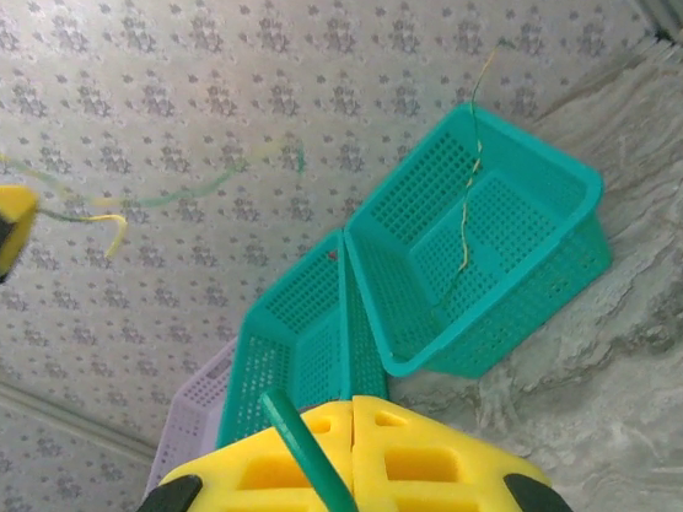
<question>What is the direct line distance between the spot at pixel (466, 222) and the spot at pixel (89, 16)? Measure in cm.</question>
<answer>56.5cm.</answer>
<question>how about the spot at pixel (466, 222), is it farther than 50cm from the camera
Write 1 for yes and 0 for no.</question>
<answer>1</answer>
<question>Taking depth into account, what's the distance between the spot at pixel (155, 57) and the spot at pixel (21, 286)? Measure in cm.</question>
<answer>47.6cm.</answer>
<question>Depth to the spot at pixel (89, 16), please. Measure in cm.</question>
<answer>59.6cm.</answer>
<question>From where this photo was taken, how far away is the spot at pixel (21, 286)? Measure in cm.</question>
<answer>81.9cm.</answer>
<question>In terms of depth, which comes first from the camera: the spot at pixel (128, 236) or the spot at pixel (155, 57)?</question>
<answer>The spot at pixel (155, 57).</answer>
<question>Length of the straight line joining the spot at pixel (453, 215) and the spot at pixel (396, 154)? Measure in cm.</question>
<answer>12.6cm.</answer>
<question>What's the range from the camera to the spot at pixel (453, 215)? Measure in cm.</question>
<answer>71.2cm.</answer>
